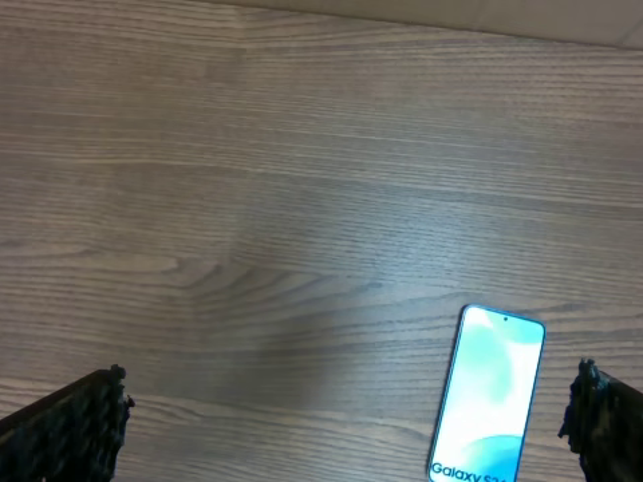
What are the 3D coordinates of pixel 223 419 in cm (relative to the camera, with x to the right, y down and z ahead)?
(-8.7, 15.8, 38.5)

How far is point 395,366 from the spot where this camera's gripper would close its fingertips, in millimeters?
309

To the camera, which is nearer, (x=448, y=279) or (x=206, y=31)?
(x=448, y=279)

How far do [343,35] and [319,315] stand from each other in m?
0.271

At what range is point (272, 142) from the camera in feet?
1.355

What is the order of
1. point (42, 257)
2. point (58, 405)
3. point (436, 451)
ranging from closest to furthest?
1. point (58, 405)
2. point (436, 451)
3. point (42, 257)

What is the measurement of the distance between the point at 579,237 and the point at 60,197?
48.5cm

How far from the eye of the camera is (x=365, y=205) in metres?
0.404

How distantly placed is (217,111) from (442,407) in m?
0.341

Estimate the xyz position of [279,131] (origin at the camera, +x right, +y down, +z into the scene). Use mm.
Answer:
(-40, -103, 414)

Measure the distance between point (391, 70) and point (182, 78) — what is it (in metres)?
0.202

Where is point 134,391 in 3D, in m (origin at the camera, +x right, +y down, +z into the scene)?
(-0.166, 0.134, 0.389)

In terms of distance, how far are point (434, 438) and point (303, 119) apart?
1.026 feet

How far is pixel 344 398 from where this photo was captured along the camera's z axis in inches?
15.16

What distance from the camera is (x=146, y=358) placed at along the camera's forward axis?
1.286ft

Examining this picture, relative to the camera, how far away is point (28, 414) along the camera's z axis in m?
0.070

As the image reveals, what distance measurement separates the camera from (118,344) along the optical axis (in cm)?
39.4

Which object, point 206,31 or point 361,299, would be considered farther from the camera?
point 206,31

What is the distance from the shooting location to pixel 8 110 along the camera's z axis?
0.422 meters

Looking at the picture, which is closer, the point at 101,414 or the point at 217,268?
the point at 101,414

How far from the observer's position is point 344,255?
1.311ft

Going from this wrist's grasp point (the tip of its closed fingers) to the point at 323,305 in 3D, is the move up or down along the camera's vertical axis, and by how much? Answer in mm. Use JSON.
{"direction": "down", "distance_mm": 25}

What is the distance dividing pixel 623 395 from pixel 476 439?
0.336 m

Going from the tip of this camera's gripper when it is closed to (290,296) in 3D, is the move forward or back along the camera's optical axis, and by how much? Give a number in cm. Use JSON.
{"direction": "forward", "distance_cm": 30.1}

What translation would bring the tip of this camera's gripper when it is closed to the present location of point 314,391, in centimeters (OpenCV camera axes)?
(-0.8, 10.0, 29.1)

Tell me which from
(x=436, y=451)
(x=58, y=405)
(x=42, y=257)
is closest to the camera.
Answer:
(x=58, y=405)

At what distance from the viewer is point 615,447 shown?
7.9cm
